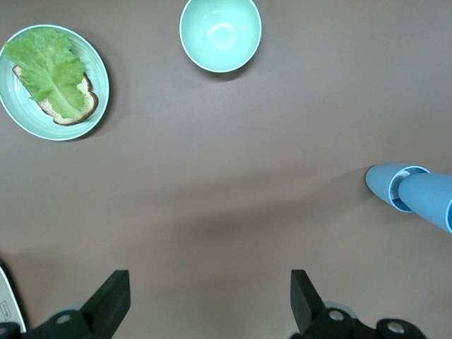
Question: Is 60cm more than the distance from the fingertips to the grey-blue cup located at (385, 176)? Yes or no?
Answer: yes

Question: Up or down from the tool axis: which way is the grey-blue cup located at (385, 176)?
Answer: up

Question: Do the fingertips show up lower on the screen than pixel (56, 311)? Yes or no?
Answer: no

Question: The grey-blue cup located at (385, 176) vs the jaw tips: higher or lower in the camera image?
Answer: higher

